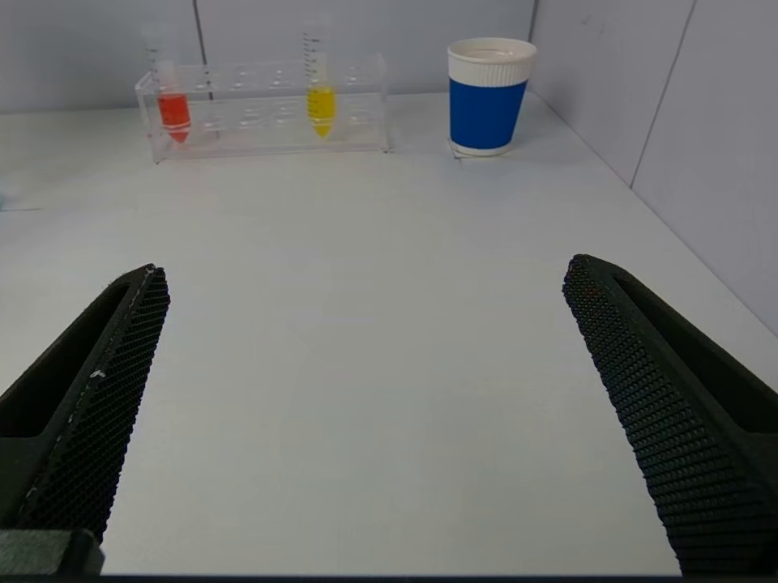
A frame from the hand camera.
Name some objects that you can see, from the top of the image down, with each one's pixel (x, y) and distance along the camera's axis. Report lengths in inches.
1. blue paper cup: [489, 77]; 17.6 in
2. test tube: [172, 103]; 19.8 in
3. test tube: [321, 104]; 19.8 in
4. clear test tube rack: [253, 108]; 24.8 in

